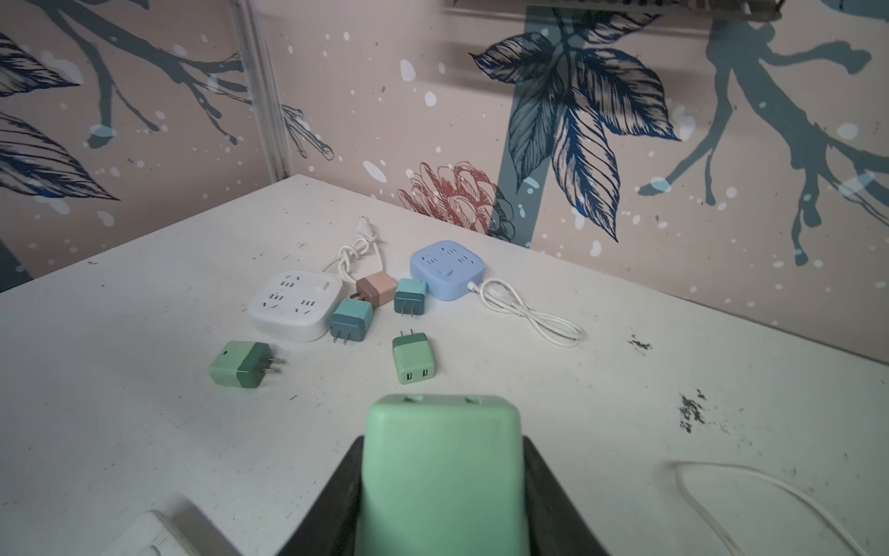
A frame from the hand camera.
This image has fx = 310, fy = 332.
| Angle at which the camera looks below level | 38 degrees |
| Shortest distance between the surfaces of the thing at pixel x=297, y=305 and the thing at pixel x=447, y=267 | 11 cm |
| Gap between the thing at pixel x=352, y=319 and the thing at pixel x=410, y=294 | 3 cm |
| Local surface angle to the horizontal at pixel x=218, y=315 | 0 degrees |
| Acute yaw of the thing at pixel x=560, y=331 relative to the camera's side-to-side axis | 34 degrees |
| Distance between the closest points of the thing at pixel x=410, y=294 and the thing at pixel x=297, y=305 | 7 cm |
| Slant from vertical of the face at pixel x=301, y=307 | 90 degrees |
